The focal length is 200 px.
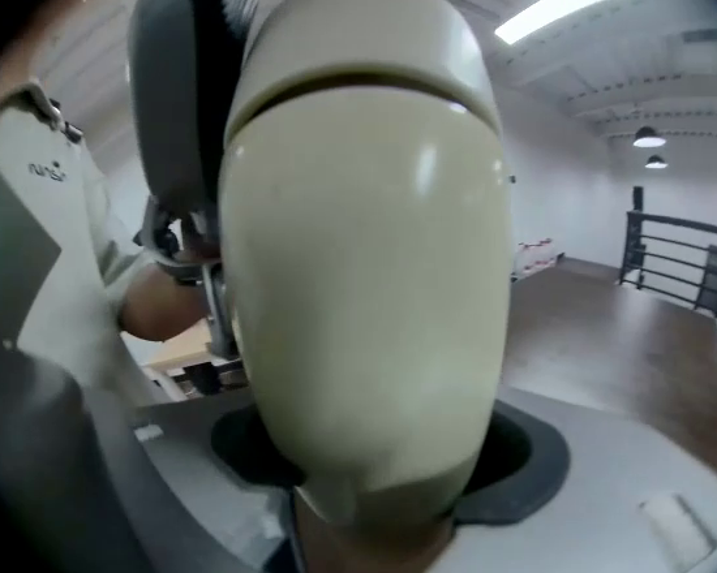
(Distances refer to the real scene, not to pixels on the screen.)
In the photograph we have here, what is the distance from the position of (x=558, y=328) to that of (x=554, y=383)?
208 millimetres

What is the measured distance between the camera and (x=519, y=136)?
1577mm

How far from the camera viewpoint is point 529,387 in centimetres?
27.0

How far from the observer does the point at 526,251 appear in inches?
77.39

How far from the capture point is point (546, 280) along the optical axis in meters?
0.60

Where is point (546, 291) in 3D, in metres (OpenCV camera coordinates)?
(0.695, 0.019, 0.539)

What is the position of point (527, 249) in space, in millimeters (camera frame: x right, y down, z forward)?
(2144, -481, 1957)

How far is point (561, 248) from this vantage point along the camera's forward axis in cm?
216.2

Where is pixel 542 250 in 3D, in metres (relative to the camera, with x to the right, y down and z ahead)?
(2.484, -0.493, 1.971)

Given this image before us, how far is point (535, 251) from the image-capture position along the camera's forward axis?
1.97m

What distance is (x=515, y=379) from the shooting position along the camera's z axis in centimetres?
30.0

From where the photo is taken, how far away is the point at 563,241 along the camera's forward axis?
84.10 inches

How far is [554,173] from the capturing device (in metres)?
1.79
